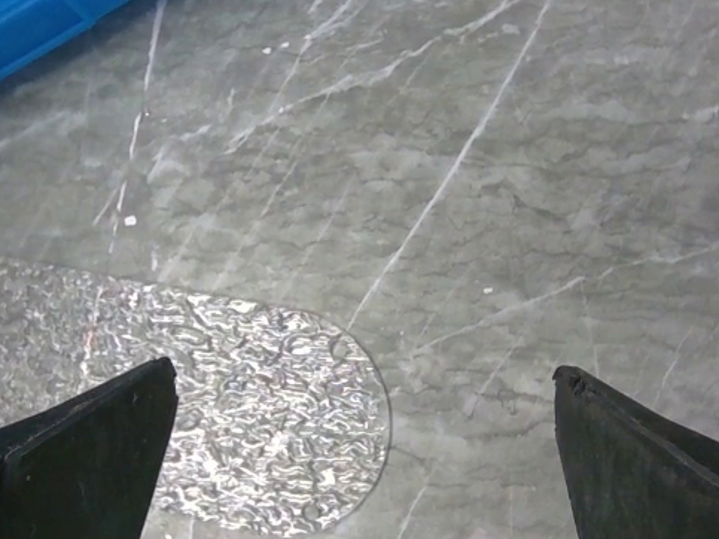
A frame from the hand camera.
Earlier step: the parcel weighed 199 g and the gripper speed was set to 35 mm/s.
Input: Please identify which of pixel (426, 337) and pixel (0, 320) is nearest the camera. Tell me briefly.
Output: Pixel (426, 337) sits closer.
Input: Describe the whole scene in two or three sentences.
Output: A grey, marble-patterned surface with pale veins fills most of the view. A shiny, crinkled silvery patch with a rounded end lies at the lower left, and part of a blue object shows in the top left corner. Two dark gripper fingers reach in from the bottom corners.
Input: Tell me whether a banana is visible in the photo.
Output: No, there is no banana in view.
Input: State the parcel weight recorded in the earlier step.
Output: 199 g
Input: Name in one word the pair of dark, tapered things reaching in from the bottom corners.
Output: Fingers
